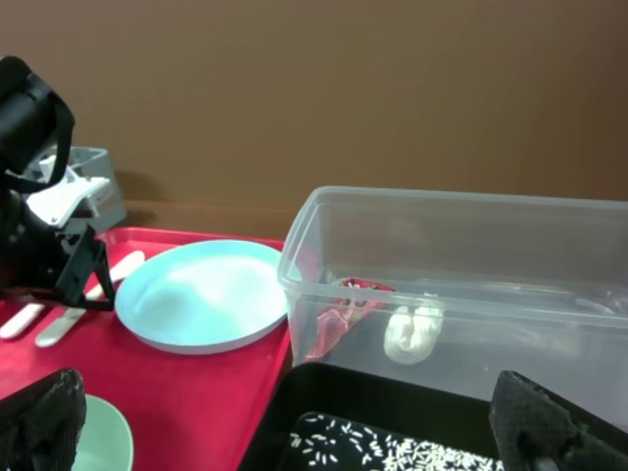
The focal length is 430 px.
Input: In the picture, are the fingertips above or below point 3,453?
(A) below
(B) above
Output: B
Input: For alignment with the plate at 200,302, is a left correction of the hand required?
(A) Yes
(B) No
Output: A
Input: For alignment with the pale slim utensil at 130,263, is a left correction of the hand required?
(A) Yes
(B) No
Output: A
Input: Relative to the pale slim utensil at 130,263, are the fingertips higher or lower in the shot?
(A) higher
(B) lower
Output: B
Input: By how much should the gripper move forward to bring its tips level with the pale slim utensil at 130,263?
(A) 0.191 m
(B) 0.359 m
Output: B
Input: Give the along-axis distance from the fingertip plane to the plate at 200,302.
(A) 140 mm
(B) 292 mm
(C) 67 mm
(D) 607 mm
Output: B
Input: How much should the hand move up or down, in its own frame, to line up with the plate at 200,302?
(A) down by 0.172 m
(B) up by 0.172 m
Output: A
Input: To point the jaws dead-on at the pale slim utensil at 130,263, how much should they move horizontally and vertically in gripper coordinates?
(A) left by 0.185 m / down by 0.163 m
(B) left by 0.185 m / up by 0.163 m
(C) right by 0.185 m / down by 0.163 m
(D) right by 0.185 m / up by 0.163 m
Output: A
